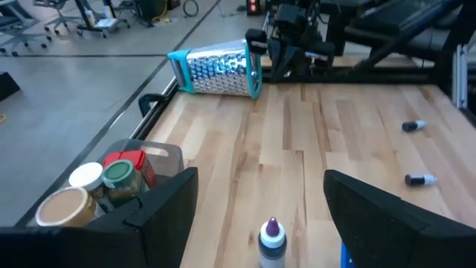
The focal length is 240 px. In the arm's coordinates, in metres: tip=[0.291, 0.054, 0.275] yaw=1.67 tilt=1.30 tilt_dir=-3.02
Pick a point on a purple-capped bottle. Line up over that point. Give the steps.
Purple-capped bottle: pixel (271, 237)
Going straight down, the gripper lands: below the image
Error right in the image ≈ 0.011 m
Error up in the image ≈ 0.074 m
Image right, in the arm's axes = (cos(yaw), sin(yaw)) = (cos(1.67), sin(1.67)) = (-0.099, 0.995)
Image up, in the arm's axes = (-sin(yaw), cos(yaw)) = (-0.995, -0.099)
Move = error right × image right + error up × image up = 0.011 × (-0.099, 0.995) + 0.074 × (-0.995, -0.099) = (-0.075, 0.004) m
Goal = tip + move = (0.291, 0.054) + (-0.075, 0.004) = (0.216, 0.058) m
Length of the move = √((-0.075)² + 0.004²) = 0.075 m
Already lined up (within 0.02 m)? 0.075 ≥ 0.02, so no
